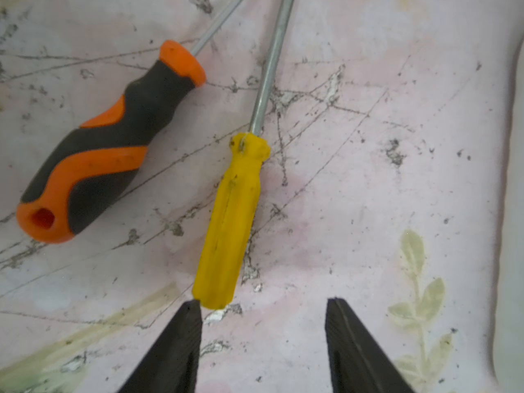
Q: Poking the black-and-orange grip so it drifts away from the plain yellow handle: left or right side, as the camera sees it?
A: Right
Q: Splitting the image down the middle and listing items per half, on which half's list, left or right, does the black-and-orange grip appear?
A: Left
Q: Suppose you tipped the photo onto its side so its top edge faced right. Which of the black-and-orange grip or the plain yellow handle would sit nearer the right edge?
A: The black-and-orange grip
